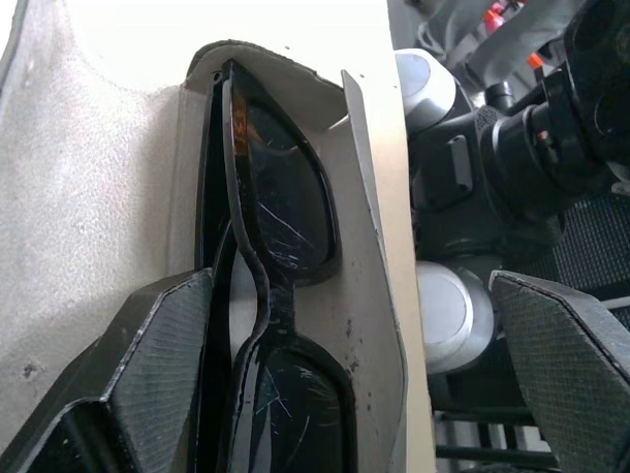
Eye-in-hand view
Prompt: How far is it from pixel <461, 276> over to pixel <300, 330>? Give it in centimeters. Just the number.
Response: 22.7

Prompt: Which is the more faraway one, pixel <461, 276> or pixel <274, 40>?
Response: pixel <461, 276>

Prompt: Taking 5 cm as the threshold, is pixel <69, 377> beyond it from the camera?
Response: Yes

